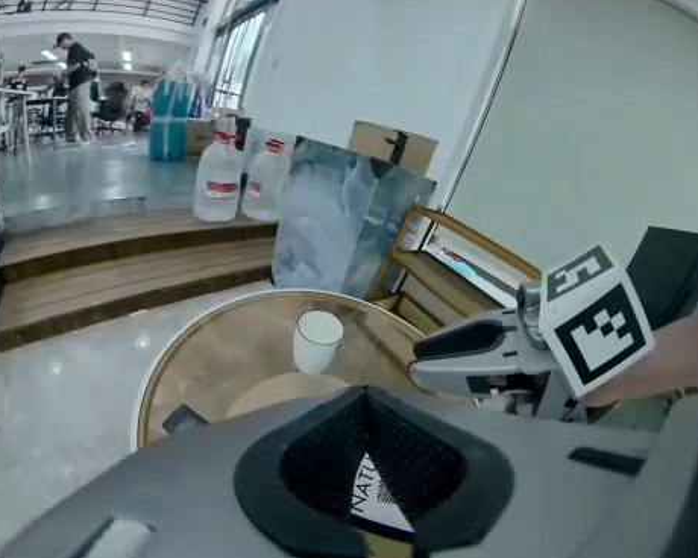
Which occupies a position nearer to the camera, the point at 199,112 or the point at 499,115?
the point at 499,115

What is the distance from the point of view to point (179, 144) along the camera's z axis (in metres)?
1.928

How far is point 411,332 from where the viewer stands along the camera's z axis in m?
0.567

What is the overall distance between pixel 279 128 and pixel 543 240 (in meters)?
2.152

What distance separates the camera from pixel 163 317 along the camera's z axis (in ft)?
2.725

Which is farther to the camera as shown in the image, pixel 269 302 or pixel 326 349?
pixel 269 302

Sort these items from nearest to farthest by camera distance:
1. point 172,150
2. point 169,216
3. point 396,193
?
1. point 396,193
2. point 169,216
3. point 172,150

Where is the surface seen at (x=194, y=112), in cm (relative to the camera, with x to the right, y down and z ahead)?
(-284.2, -299.5, 314.4)

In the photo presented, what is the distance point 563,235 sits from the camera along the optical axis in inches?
34.39

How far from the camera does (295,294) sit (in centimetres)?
55.7

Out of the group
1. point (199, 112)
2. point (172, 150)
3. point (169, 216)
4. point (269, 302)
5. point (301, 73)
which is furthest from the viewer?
point (199, 112)

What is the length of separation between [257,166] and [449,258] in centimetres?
135.5

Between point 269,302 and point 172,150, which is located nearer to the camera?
point 269,302

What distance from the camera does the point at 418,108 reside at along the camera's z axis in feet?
3.368

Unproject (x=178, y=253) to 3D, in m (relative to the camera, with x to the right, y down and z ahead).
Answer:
(-0.907, -0.126, 1.057)

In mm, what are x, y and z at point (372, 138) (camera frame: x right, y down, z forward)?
(137, -840, 1228)

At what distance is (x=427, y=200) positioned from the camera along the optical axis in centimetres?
103.3

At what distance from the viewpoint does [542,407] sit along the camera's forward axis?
0.119 m

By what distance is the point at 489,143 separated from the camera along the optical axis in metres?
0.997

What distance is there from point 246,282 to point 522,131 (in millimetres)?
1674

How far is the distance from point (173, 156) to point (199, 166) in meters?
1.445

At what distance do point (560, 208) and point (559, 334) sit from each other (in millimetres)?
1246

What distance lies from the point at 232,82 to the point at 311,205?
3.678 metres
